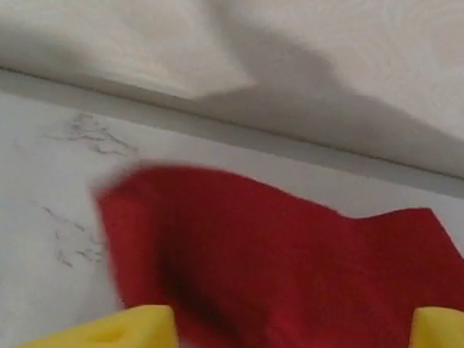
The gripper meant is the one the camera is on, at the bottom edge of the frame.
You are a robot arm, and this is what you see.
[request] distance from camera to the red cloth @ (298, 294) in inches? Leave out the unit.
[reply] 7.8
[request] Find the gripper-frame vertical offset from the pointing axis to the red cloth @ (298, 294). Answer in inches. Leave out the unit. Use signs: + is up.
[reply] -2.6
